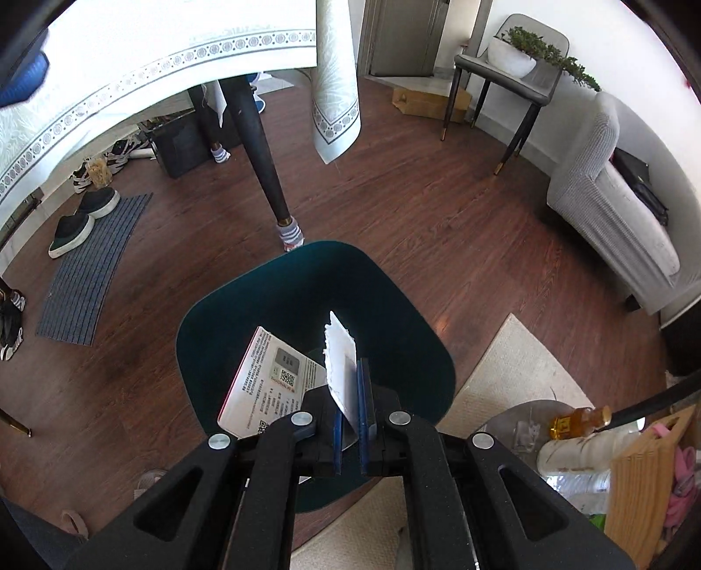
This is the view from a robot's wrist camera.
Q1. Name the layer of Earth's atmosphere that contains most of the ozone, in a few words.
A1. The stratosphere

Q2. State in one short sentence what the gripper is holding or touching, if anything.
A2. The gripper is holding a thin, white, crumpled piece that looks like paper or tissue.

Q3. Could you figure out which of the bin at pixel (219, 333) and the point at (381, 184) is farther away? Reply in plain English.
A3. I think the point at (381, 184).

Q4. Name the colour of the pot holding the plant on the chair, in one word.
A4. White

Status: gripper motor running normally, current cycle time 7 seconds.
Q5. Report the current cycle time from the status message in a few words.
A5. 7 seconds

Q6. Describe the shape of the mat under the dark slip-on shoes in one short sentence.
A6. The mat is a long rectangle.

